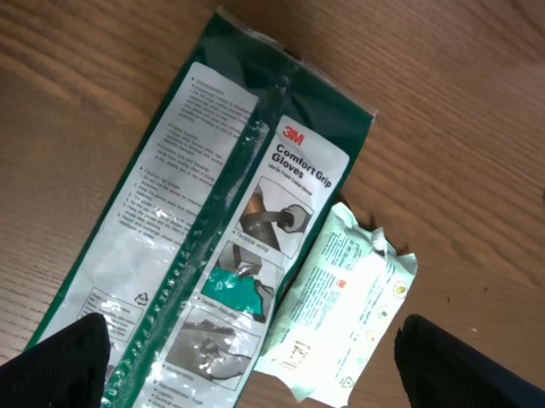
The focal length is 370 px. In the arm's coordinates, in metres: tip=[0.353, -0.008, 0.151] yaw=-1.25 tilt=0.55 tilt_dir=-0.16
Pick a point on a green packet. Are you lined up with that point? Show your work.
Green packet: pixel (206, 230)
Going straight down, the gripper lands at: (186, 261)
Offset right in the picture ≈ 0.012 m
Offset up in the picture ≈ 0.020 m
Picture right, in the arm's axes = (cos(yaw), sin(yaw)) = (cos(-1.25), sin(-1.25)) = (0.315, -0.949)
Picture up, in the arm's axes = (-sin(yaw), cos(yaw)) = (0.949, 0.315)
Move = offset right × picture right + offset up × picture up = 0.012 × (0.315, -0.949) + 0.020 × (0.949, 0.315) = (0.023, -0.005) m
Target = tip + move = (0.353, -0.008) + (0.023, -0.005) = (0.376, -0.013) m
Length of the move = √(0.023² + (-0.005)²) = 0.024 m
Lined up (within 0.02 m)? 0.024 ≥ 0.02, so no
